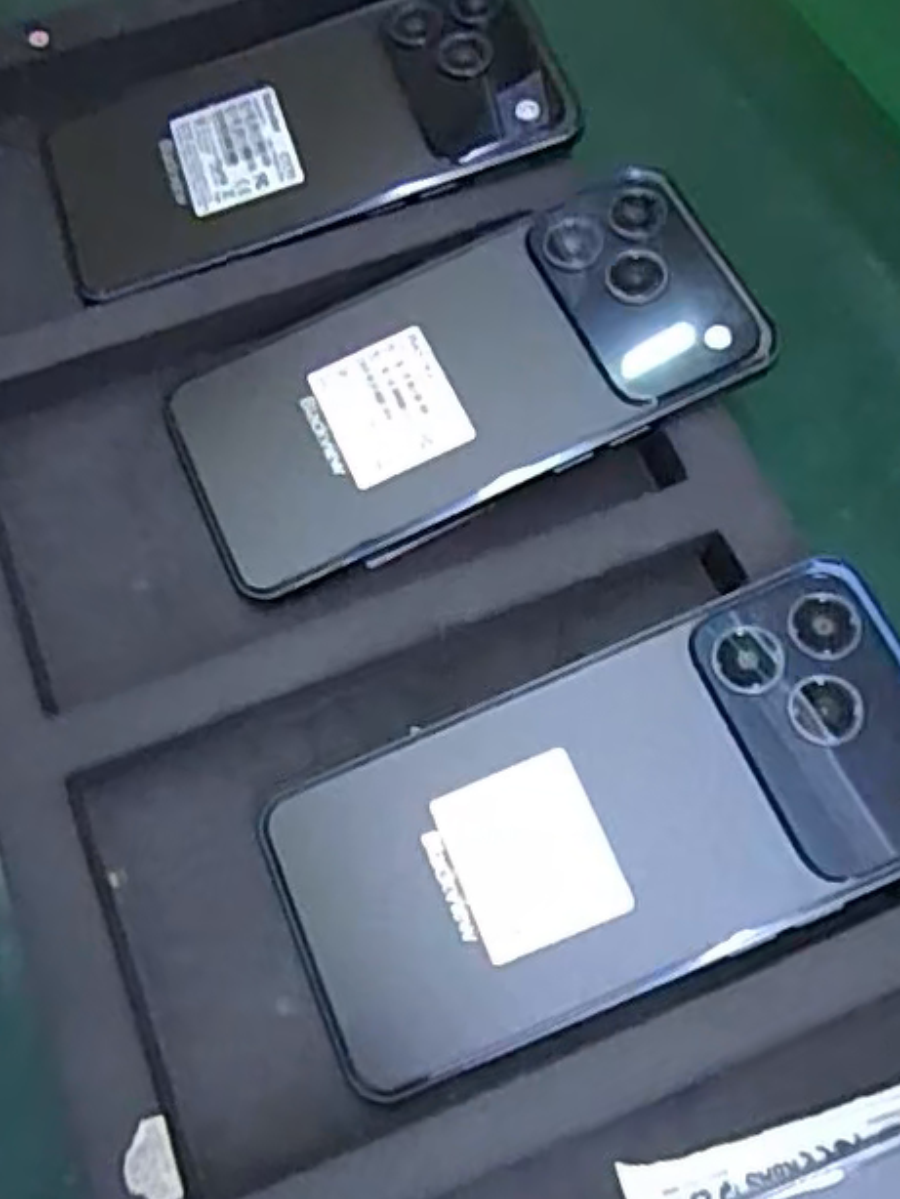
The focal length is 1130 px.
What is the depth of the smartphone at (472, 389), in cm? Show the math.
Edges: (204, 511), (724, 255)
Physical size across the view ≈ 16.4 cm
Size in pixels = √((724 - 204)² + (511 - 255)²) = 580 px
Distance from the camera = focal length · physical size / size in pixels = 1130 · 16.4 / 580 = 32.0 cm
